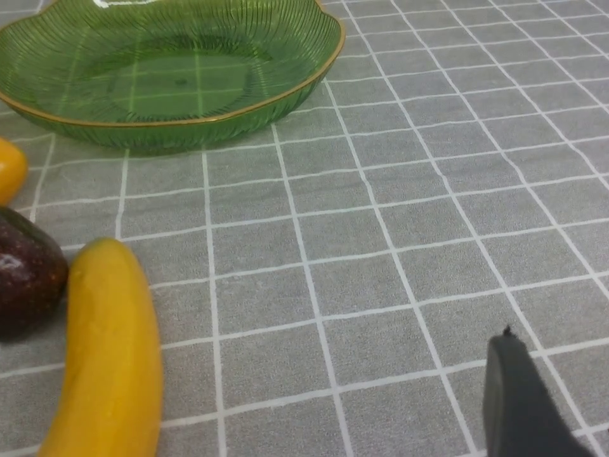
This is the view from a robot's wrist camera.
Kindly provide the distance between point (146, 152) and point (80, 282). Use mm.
149

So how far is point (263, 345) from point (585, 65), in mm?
371

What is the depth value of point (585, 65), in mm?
465

